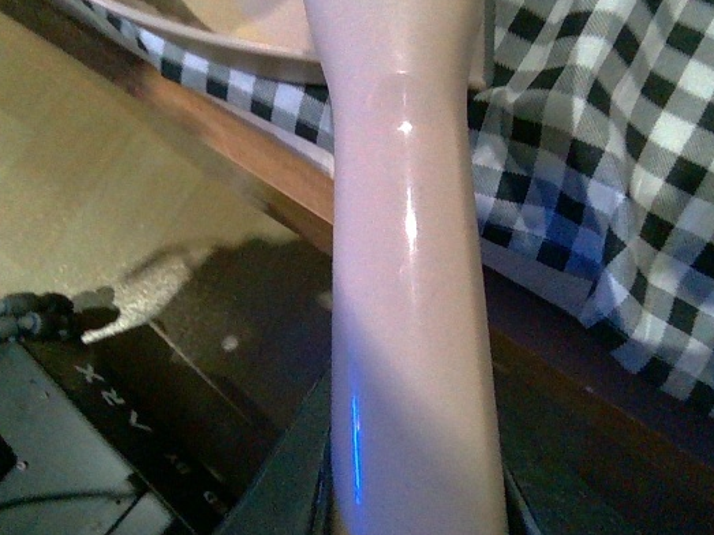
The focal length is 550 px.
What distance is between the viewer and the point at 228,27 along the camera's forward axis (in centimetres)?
21.2

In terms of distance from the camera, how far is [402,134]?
84 mm

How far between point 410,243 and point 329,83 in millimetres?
36

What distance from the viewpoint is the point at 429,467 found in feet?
0.230

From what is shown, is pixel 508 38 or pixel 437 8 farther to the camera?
pixel 508 38

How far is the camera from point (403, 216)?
8.0 cm

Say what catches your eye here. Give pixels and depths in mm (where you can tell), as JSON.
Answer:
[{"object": "floor", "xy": [23, 169]}, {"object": "brush handle", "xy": [407, 265], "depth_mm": 78}]

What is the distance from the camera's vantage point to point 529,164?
0.595 ft

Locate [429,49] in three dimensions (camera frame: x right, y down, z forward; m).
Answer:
(0.012, -0.036, 0.088)

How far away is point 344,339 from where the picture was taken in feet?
0.260

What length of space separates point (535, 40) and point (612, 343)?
0.108m

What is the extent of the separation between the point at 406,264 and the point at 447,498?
0.031 metres

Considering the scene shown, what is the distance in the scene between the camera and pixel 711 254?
0.178 metres

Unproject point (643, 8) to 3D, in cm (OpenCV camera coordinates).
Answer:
(9.6, -8.6, 17.9)

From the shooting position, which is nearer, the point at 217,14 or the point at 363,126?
the point at 363,126

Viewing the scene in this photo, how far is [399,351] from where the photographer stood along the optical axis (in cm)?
7.4

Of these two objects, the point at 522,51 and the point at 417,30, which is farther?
the point at 522,51
